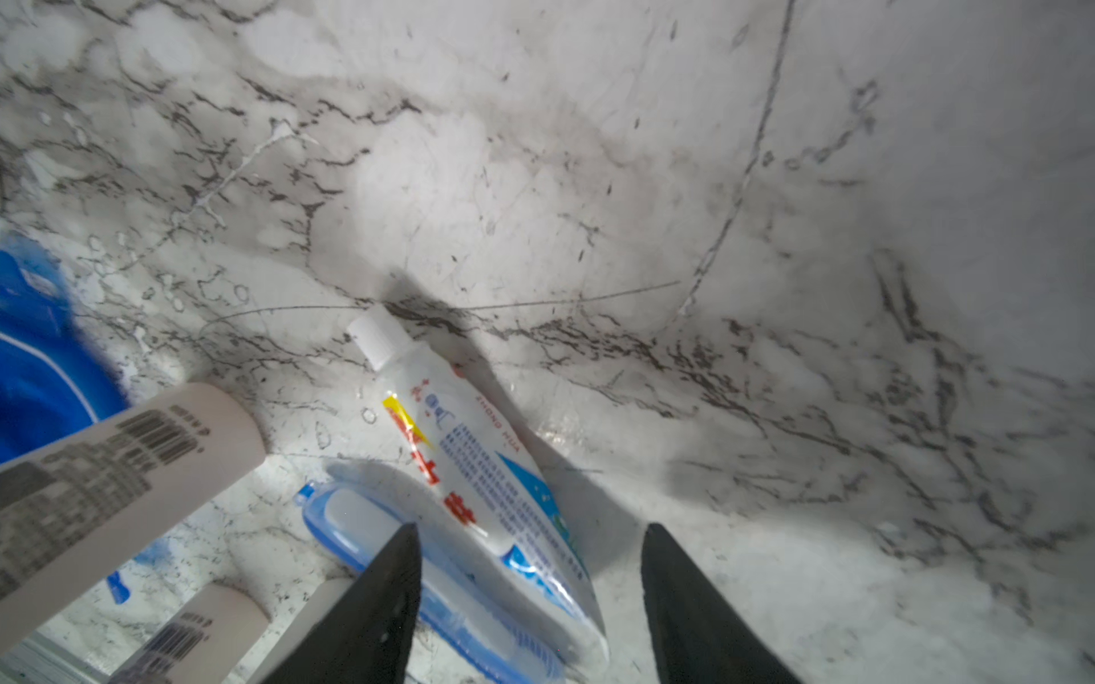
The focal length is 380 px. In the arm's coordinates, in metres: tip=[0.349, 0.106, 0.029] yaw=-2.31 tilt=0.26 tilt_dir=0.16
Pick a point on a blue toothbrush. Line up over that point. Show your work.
Blue toothbrush: at (355, 520)
Where the gripper would land: (540, 532)
Gap right in the image ≈ -0.064 m
Gap up in the image ≈ -0.016 m, after correcting for the viewing angle (in raw pixels, the point is above the landing spot)
Image right, in the arm's axes = (cos(yaw), sin(yaw)) = (cos(-2.31), sin(-2.31)) = (-0.674, -0.739)
Image up, in the arm's axes = (-sin(yaw), cos(yaw)) = (0.739, -0.674)
Move = gap right · image right + gap up · image up = -0.064 · (-0.674, -0.739) + (-0.016) · (0.739, -0.674) = (0.031, 0.058) m
Target = tip + move = (0.349, 0.106) + (0.031, 0.058) = (0.380, 0.164) m
Distance to move = √(0.031² + 0.058²) = 0.066 m
Already lined up (within 0.02 m)? 0.066 ≥ 0.02, so no
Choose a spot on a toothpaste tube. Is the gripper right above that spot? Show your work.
Toothpaste tube: at (469, 468)
Where the gripper would land: (540, 532)
Gap right in the image ≈ -0.019 m
Gap up in the image ≈ 0.015 m
Image right, in the arm's axes = (cos(yaw), sin(yaw)) = (cos(-2.31), sin(-2.31)) = (-0.674, -0.739)
Image up, in the arm's axes = (-sin(yaw), cos(yaw)) = (0.739, -0.674)
Move = gap right · image right + gap up · image up = -0.019 · (-0.674, -0.739) + 0.015 · (0.739, -0.674) = (0.024, 0.004) m
Target = tip + move = (0.349, 0.106) + (0.024, 0.004) = (0.373, 0.110) m
Distance to move = √(0.024² + 0.004²) = 0.024 m
Lined up (within 0.02 m)? 0.024 ≥ 0.02, so no
